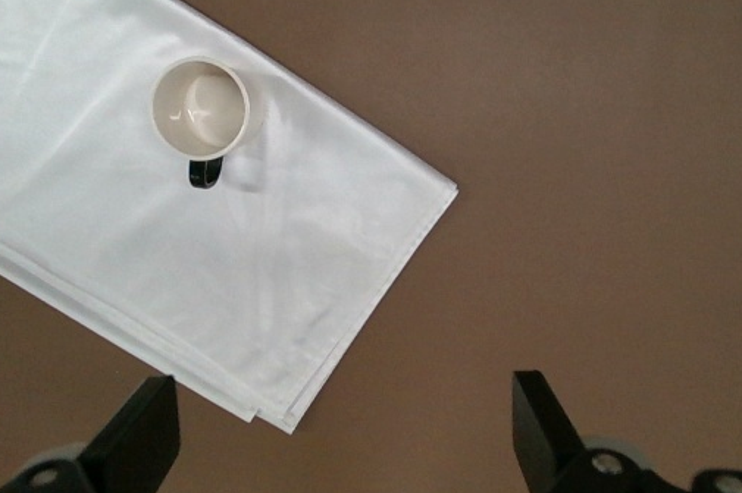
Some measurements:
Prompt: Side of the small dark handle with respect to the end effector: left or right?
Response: left

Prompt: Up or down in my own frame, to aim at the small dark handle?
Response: up

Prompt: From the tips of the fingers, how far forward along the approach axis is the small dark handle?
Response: 0.403 metres

